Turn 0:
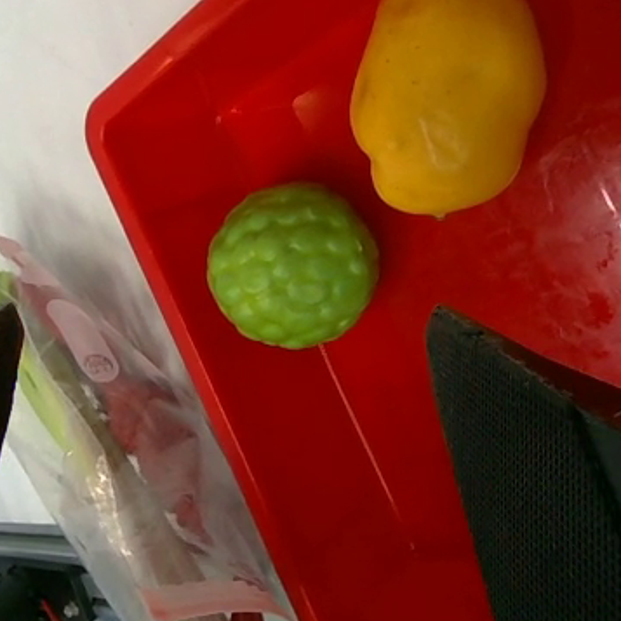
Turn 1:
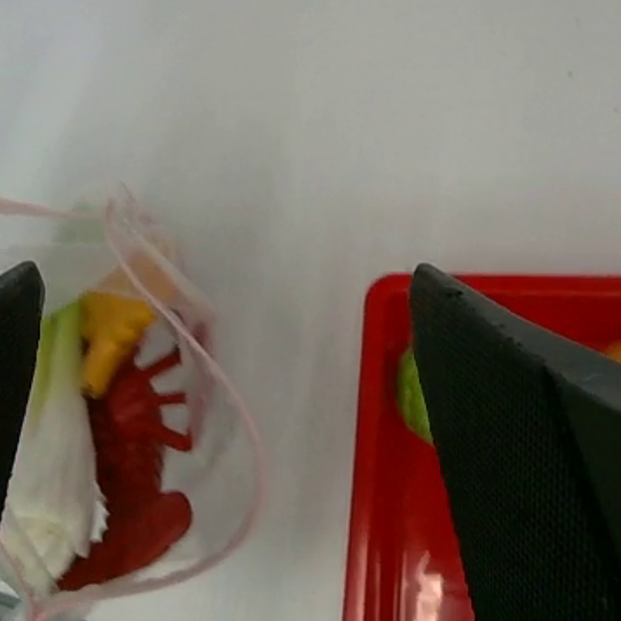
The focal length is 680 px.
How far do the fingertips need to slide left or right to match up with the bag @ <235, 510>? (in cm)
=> right by 0.9
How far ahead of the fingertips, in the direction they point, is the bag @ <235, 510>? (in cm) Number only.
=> 7.4
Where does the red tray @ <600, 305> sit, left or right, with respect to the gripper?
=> right
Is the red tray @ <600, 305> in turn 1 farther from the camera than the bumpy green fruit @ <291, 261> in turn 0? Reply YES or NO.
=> YES
